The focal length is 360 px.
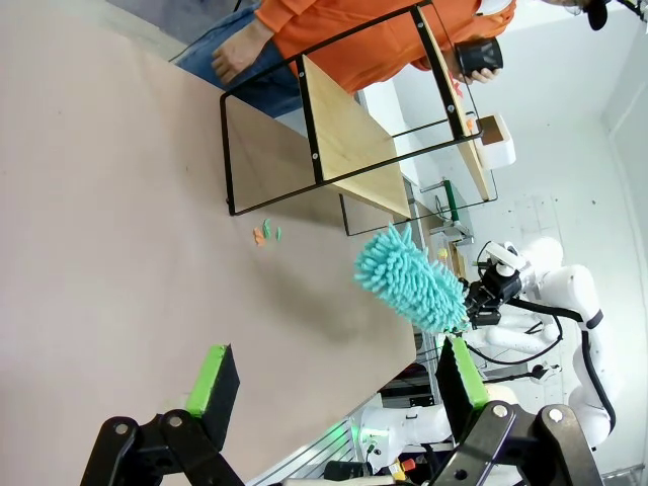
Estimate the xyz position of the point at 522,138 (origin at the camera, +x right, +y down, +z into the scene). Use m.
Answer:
(1.668, -1.058, 2.767)

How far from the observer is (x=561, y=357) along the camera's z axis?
243.1cm

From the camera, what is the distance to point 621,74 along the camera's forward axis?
1.827m

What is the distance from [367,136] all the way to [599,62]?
237.4 cm

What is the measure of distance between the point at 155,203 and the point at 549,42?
233.5 cm

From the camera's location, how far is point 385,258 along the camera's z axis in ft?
1.572

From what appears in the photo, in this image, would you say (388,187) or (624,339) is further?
(624,339)

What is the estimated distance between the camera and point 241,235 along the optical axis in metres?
0.532

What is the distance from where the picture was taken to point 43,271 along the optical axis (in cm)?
25.8

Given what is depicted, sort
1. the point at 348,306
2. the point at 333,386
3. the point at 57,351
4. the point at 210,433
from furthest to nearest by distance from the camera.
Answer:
the point at 348,306
the point at 333,386
the point at 57,351
the point at 210,433

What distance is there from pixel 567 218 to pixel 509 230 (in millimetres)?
517

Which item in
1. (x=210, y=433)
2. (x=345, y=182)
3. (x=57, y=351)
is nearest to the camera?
(x=210, y=433)

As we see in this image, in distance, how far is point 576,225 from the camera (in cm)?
249.8

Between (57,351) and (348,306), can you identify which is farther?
(348,306)

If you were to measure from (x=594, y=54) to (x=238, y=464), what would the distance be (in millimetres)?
2776

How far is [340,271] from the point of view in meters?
0.807

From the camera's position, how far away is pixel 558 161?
2.610 m

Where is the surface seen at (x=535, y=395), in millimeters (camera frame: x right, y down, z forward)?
(1641, 1093, 2492)

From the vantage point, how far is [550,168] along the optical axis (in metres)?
2.640

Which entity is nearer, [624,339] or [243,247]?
[243,247]

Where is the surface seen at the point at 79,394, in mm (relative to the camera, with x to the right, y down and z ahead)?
(-230, 123, 262)

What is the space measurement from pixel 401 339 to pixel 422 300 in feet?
1.974

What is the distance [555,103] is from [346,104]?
2.617 meters
